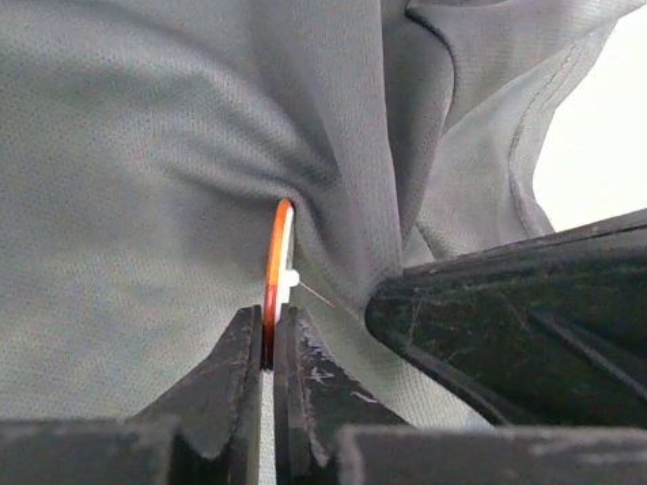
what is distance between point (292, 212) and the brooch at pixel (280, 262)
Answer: 0.031 m
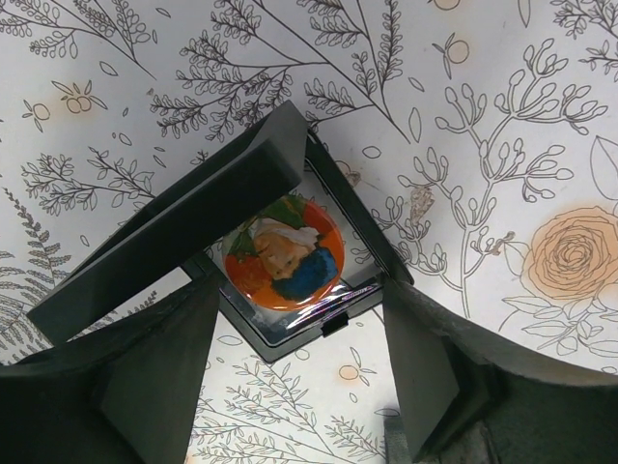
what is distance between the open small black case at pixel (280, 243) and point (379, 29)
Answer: 0.076 m
